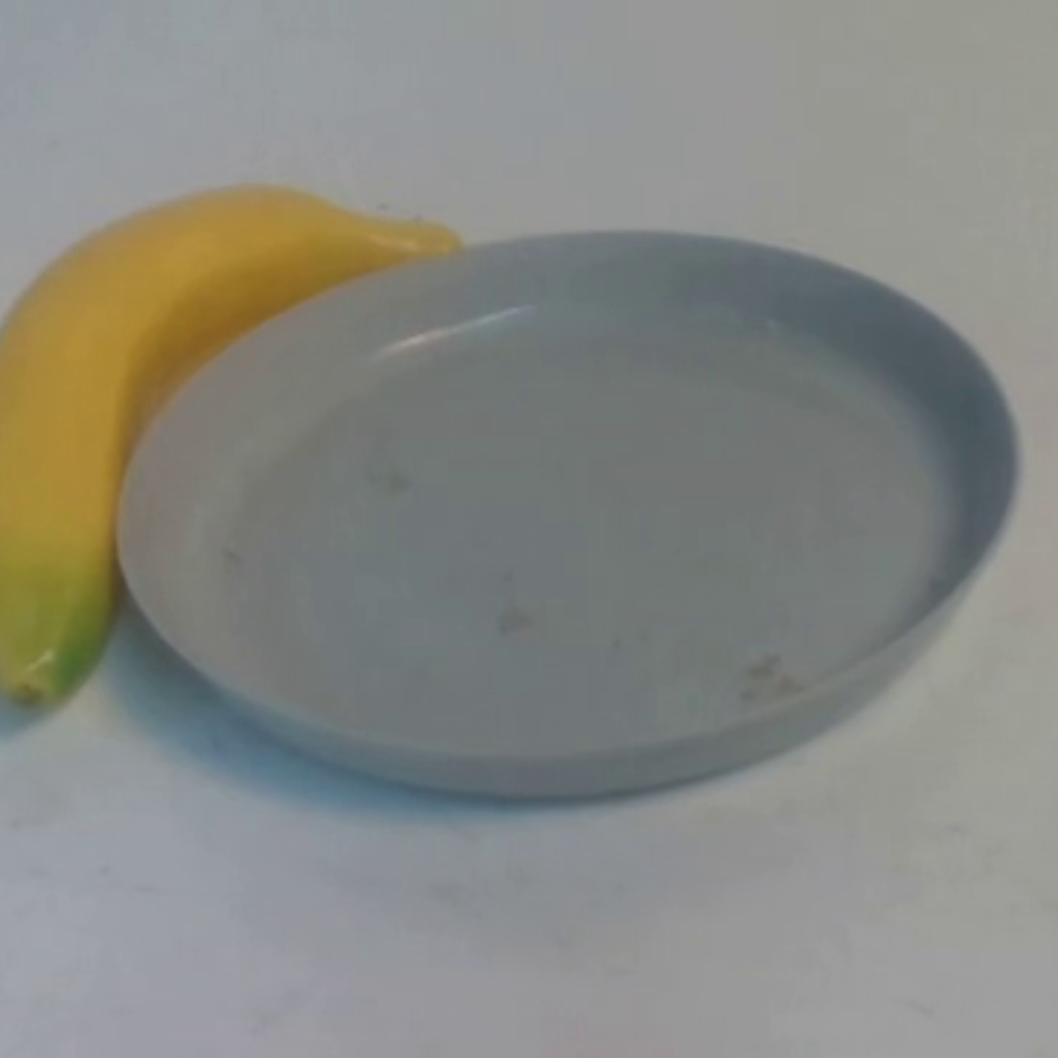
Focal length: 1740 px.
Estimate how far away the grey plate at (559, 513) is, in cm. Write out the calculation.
Actual span: about 17.7 cm
Opposite edges: (123, 514), (1004, 514)
Span in the image = 1004 - 123 = 881 px
Distance = focal length * actual span / span in the image = 1740 * 17.7 / 881 = 35.0 cm
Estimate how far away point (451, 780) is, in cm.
30.4
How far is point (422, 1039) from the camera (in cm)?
27.2
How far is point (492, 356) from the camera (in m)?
0.420
